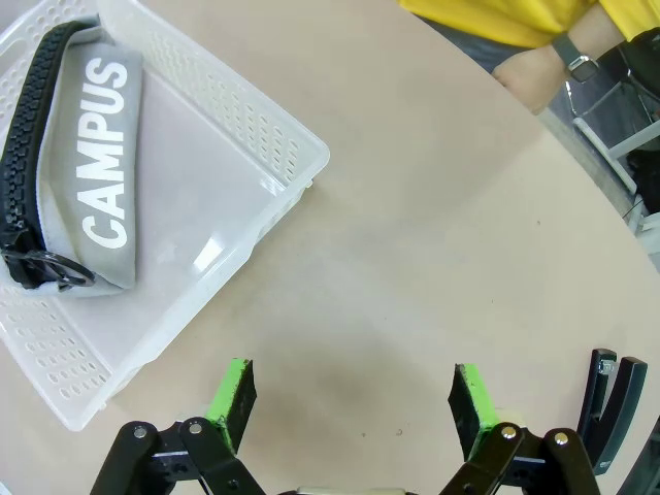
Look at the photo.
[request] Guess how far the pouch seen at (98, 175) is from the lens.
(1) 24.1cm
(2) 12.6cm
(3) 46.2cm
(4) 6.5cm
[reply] 1
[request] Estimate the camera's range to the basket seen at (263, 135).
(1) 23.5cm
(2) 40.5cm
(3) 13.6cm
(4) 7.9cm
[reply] 1
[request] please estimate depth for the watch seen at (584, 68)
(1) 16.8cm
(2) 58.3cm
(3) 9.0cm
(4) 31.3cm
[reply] 4
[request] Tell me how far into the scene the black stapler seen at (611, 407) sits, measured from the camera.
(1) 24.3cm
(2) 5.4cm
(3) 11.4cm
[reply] 1
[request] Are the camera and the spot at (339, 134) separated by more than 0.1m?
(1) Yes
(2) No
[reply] 1
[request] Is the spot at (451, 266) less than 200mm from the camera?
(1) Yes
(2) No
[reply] 2
